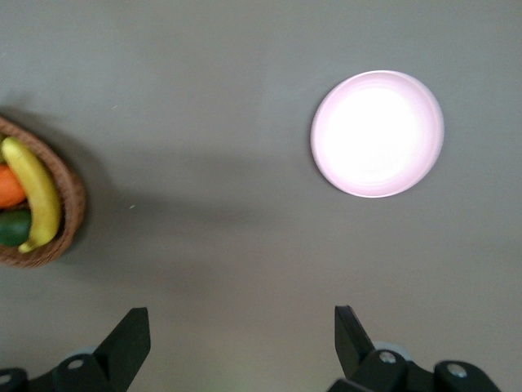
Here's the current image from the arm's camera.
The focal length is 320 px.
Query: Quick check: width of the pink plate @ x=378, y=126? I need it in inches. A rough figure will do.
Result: I'd estimate 8 in.
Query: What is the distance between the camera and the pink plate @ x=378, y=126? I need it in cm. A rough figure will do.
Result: Looks like 51 cm.
